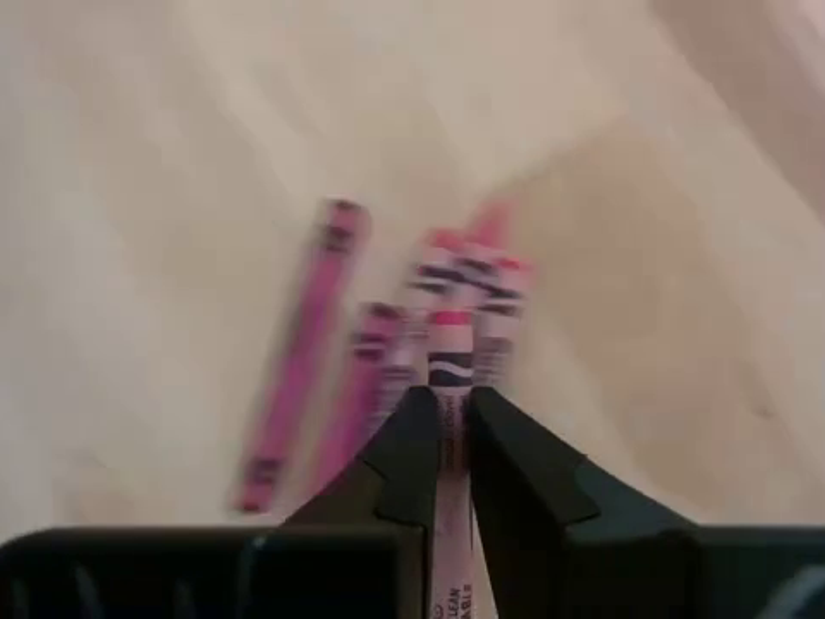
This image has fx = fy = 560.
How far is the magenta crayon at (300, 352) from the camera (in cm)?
14.3
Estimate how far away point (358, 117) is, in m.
0.150
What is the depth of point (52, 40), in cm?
15.8
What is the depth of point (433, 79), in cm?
15.0
